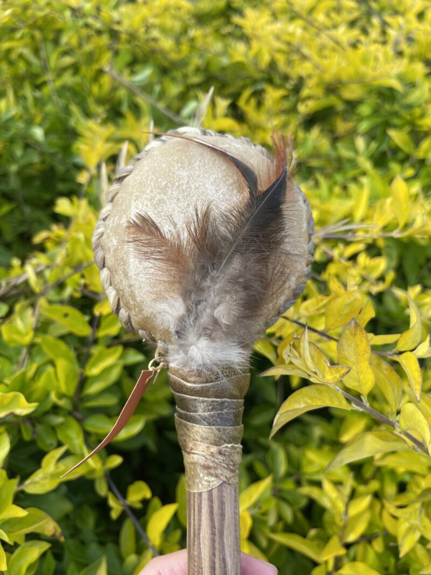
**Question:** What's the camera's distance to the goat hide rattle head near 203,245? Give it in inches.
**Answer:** 12in.

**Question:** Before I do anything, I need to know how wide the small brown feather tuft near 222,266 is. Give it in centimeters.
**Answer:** 8cm.

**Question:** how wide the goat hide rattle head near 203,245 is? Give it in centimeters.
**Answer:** 10cm.

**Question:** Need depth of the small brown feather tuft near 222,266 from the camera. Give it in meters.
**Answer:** 0.31m.

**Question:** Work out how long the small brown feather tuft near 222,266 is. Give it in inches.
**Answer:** 4in.

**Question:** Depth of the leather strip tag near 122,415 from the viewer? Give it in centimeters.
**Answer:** 33cm.

